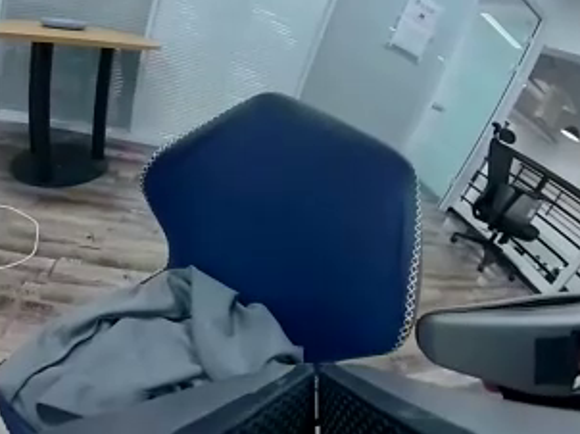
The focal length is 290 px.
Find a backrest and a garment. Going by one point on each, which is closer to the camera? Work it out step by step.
Backrest: at (281, 200), depth ≈ 40.7 cm
Garment: at (169, 335), depth ≈ 36.3 cm
Depths: 36.3 < 40.7
Answer: garment
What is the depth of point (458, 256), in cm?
220.6
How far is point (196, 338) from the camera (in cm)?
36.4
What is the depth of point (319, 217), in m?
0.393
